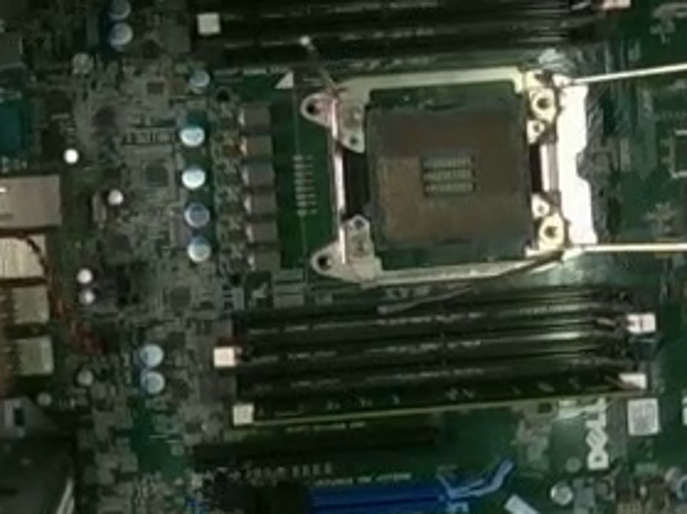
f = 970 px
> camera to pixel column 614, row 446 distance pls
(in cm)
About 37.9 centimetres
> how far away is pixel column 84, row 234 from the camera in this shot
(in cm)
About 34.1 centimetres
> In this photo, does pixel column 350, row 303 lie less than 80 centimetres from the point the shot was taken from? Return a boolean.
True
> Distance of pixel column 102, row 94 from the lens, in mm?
About 340 millimetres
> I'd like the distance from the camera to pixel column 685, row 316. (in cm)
About 38.1 centimetres
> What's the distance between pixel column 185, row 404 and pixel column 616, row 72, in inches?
About 7.8 inches
